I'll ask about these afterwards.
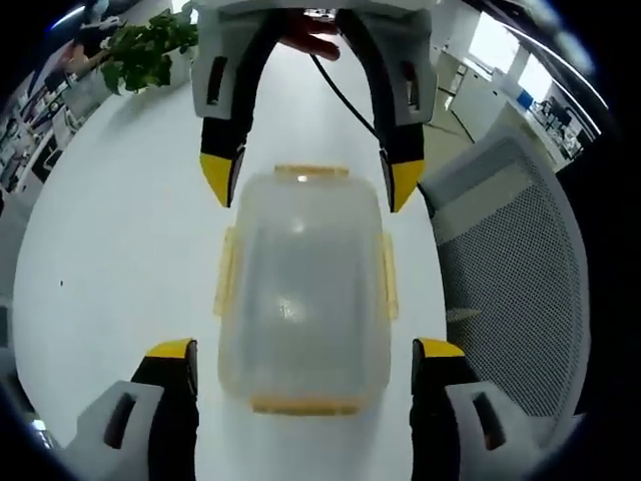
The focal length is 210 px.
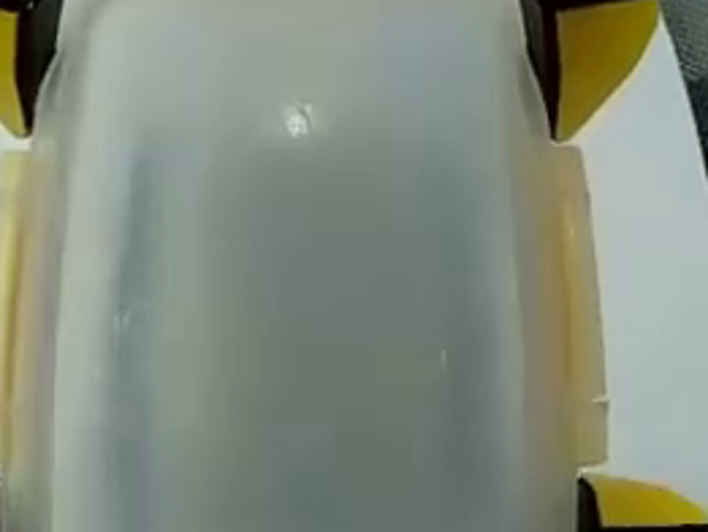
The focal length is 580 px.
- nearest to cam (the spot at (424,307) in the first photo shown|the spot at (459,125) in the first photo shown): the spot at (424,307) in the first photo shown
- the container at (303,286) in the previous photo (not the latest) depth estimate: 8.0 inches
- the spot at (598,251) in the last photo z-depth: 7.2 inches
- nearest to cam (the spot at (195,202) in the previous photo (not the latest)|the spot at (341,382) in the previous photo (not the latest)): the spot at (341,382) in the previous photo (not the latest)
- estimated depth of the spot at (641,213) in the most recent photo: 7.4 inches
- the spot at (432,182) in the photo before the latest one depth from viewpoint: 10.3 inches
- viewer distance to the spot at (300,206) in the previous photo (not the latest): 9.4 inches
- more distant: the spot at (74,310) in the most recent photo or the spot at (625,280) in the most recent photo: the spot at (625,280) in the most recent photo
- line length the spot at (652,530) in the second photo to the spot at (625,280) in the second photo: 4.4 inches
